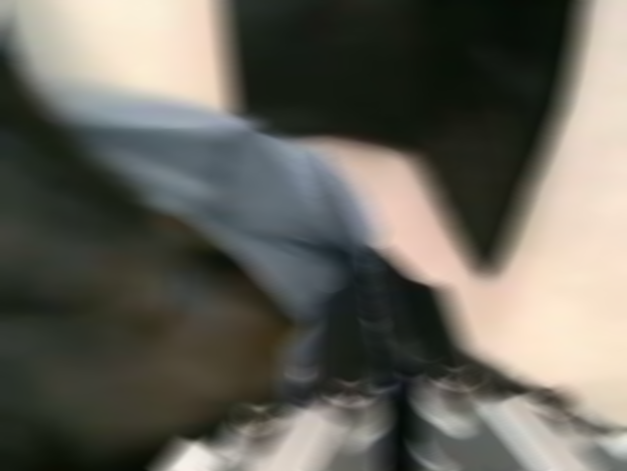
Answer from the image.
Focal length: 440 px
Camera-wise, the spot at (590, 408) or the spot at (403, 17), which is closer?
The spot at (403, 17)
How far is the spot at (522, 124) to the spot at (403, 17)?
Approx. 117 mm
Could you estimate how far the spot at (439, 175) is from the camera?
Approx. 373 mm
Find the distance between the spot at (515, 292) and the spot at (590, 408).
Approx. 131 mm
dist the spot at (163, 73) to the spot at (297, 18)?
Approx. 225 mm
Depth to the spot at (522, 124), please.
Approx. 282 mm
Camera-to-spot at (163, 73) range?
Approx. 526 mm
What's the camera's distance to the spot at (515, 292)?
Approx. 427 mm
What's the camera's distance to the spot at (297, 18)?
Approx. 369 mm
